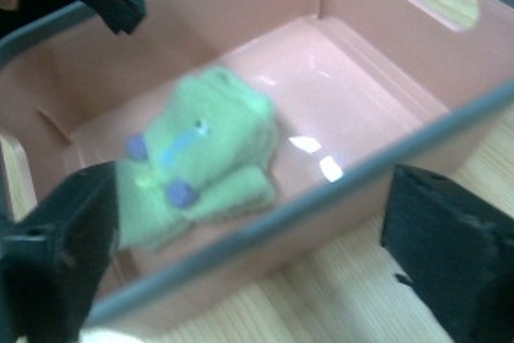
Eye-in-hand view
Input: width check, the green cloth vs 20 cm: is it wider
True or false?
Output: False.
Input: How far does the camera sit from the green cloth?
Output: 21.1 cm.
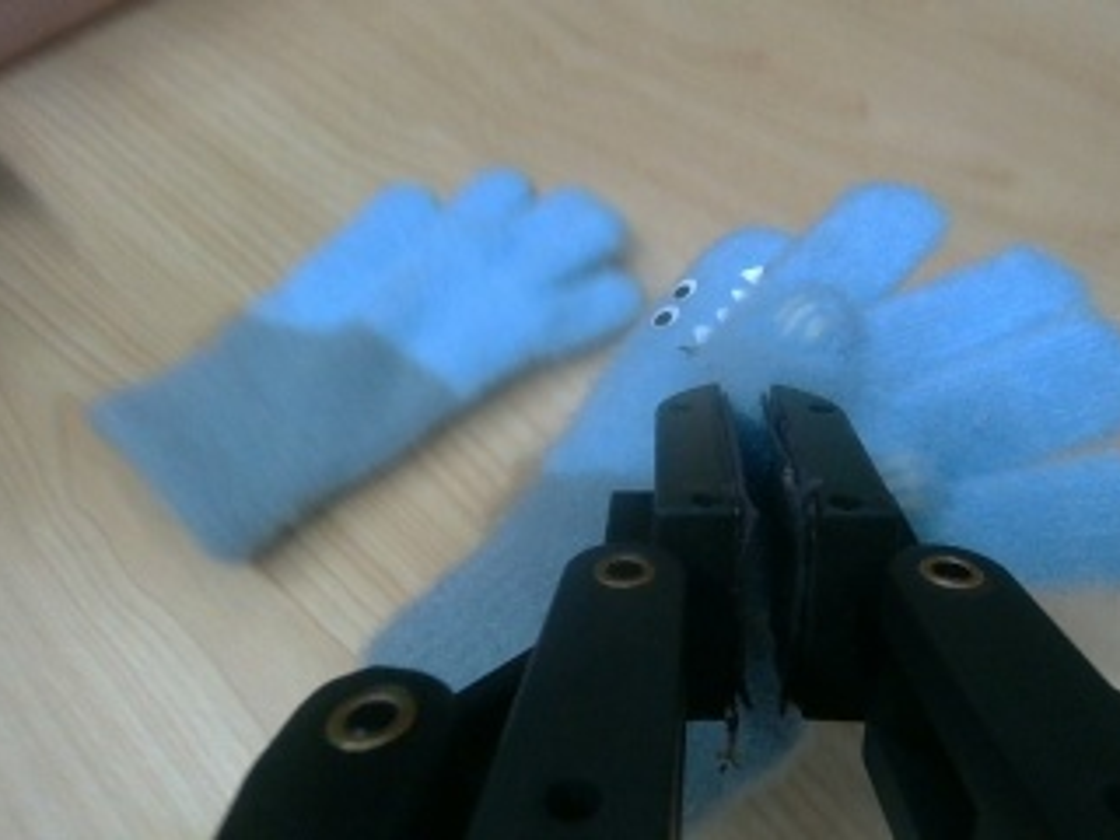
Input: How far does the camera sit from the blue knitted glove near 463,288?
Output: 19.5 cm.
